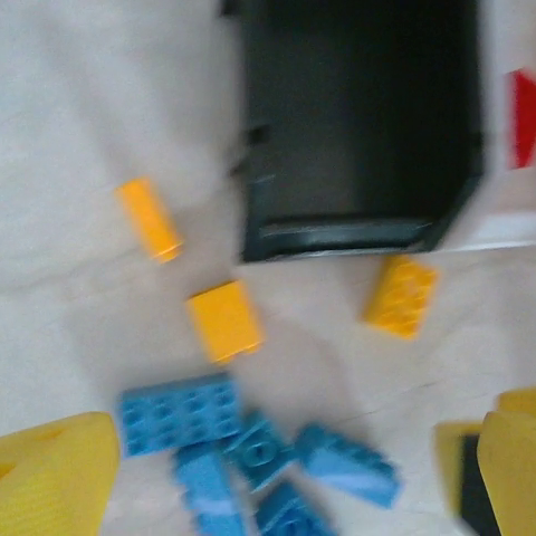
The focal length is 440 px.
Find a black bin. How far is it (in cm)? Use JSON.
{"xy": [357, 124], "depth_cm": 27.4}
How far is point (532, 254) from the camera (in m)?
0.322
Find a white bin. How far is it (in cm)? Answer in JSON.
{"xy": [526, 228], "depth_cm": 27.2}
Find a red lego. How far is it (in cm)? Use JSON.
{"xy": [528, 101], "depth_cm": 25.8}
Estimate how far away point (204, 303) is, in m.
0.243
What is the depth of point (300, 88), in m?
0.263
